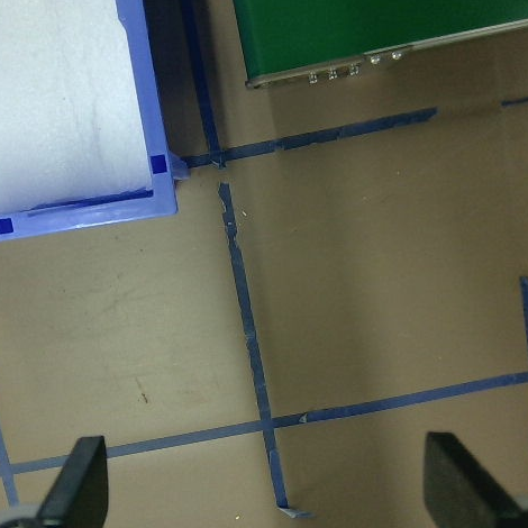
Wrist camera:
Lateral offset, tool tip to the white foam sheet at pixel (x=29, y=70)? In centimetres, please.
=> Just about 15.9 centimetres left.
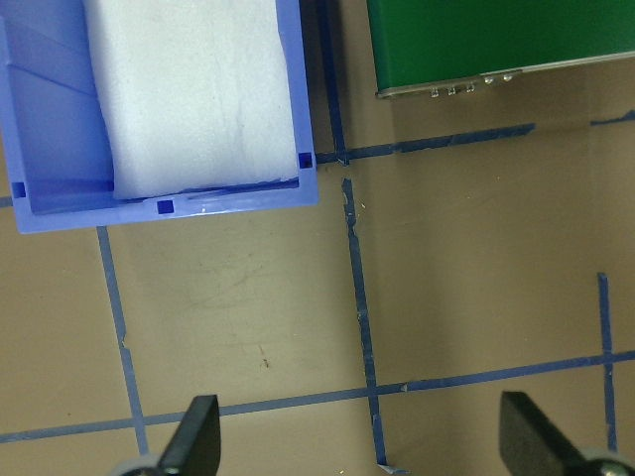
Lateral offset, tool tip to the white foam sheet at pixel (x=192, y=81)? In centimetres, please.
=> Just about 12.4 centimetres left.
